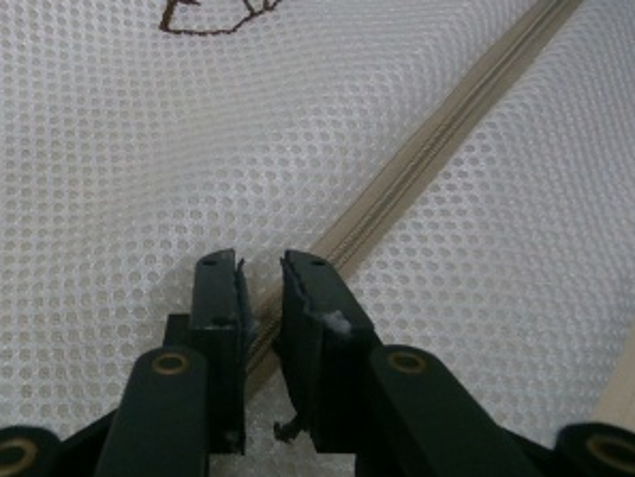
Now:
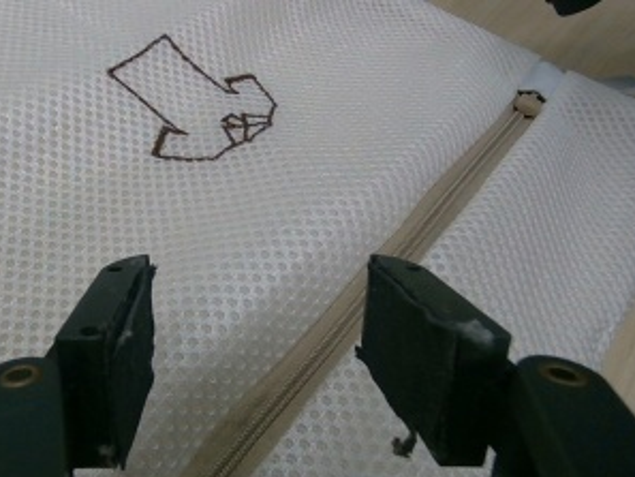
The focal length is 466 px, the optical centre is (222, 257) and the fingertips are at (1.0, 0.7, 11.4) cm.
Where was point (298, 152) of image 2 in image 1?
[327, 21]
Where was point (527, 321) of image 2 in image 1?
[583, 205]
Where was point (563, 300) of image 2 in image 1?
[626, 181]
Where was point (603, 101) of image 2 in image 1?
out of view
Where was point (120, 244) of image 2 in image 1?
[132, 132]
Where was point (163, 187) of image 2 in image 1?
[175, 65]
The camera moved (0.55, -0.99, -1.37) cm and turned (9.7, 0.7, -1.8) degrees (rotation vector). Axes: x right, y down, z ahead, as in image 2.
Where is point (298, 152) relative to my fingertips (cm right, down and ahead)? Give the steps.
Match in image 1: (327, 21)
Lens distortion: small
Corrected for the turn = (327, 21) rotated by (-9.7, -0.7, 1.8) degrees = (320, 117)
Disparity in y = 117 - 152 = -35 px
Pixels from centre = 117 - 257 = -140 px
Depth = (focal length × move down - pixels from centre × move ahead) / disparity = (466 × (-0.99) - (-140) × (-1.37)) / (-35) = (-461.34 - 191.8) / (-35) = -653.14 / (-35) = 18.7 cm
Right of the camera = (x - centre x) × depth / focal length = (298 - 222) × 18.7 / 466 = 3.0 cm
Down from the camera = (y - centre y) × depth / focal length = (152 - 257) × 18.7 / 466 = -4.2 cm
Offset = (right, down, depth) - fingertips = (3.0, -4.2, 18.7) - (1.0, 0.7, 11.4) = (2.0, -4.9, 7.3) cm
Would the fingertips close on that exact spot? no
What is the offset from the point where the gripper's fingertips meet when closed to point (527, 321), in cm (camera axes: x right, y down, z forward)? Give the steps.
Match in image 1: (583, 205)
Lens distortion: small
Corrected for the turn = (583, 205) rotated by (-9.7, -0.7, 1.8) degrees = (573, 295)
Disparity in x = 573 - 527 = 46 px
Pixels from centre = 573 - 222 = 351 px
Depth = (focal length × move right - pixels from centre × move ahead) / disparity = (466 × 0.55 - 351 × (-1.37)) / 46 = (256.3 - (-480.87)) / 46 = 737.17 / 46 = 16.0 cm
Right of the camera ≈ 10.6 cm
Down from the camera ≈ 2.3 cm
Offset = (right, down, depth) - fingertips = (10.6, 2.3, 16.0) - (1.0, 0.7, 11.4) = (9.6, 1.6, 4.6) cm
Would the fingertips close on that exact spot? no
